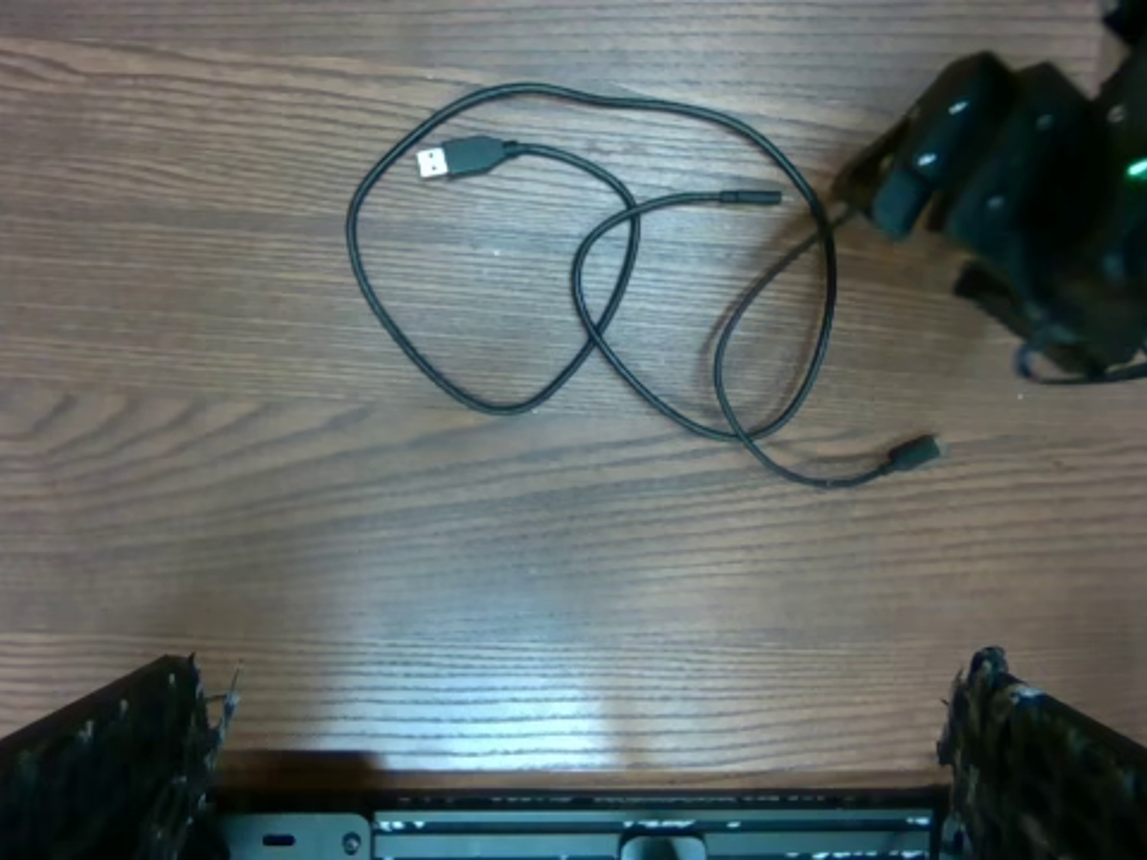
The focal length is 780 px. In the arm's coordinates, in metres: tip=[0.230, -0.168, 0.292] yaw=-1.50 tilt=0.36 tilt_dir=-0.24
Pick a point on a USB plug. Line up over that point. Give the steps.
USB plug: pixel (469, 156)
Where the gripper would land: (520, 428)
Gap right in the image: about -0.025 m
Gap up in the image: about 0.130 m
Image right, in the arm's axes = (cos(yaw), sin(yaw)) = (cos(-1.50), sin(-1.50)) = (0.071, -0.997)
Image up, in the arm's axes = (-sin(yaw), cos(yaw)) = (0.997, 0.071)
Move = gap right * image right + gap up * image up = -0.025 * (0.071, -0.997) + 0.130 * (0.997, 0.071) = (0.128, 0.034) m
Goal = tip + move = (0.230, -0.168) + (0.128, 0.034) = (0.358, -0.134) m
Distance to move = sqrt(0.128^2 + 0.034^2) = 0.132 m
Lined up before moving (within 0.02 m)? 0.132 >= 0.02, so no
